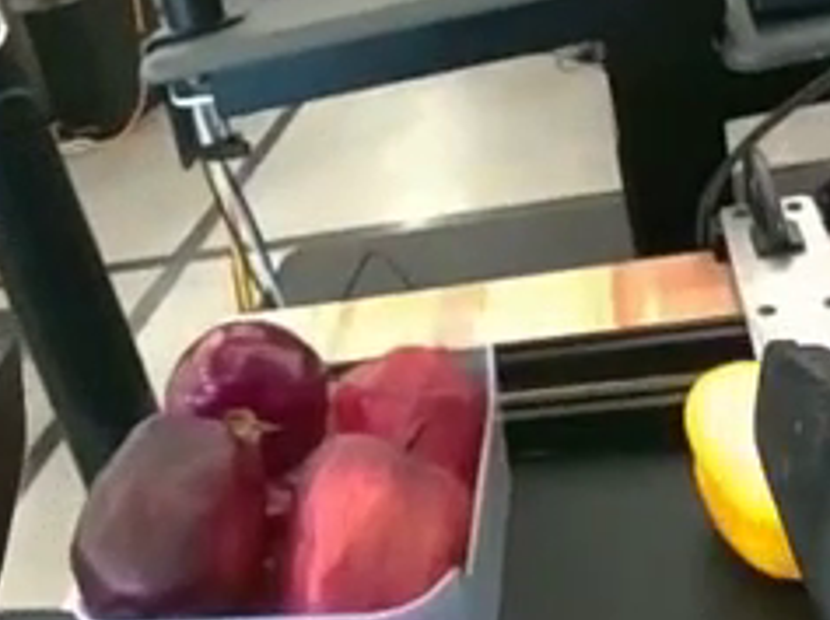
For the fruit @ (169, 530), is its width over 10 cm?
No.

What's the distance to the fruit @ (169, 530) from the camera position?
Approx. 36.9 cm.

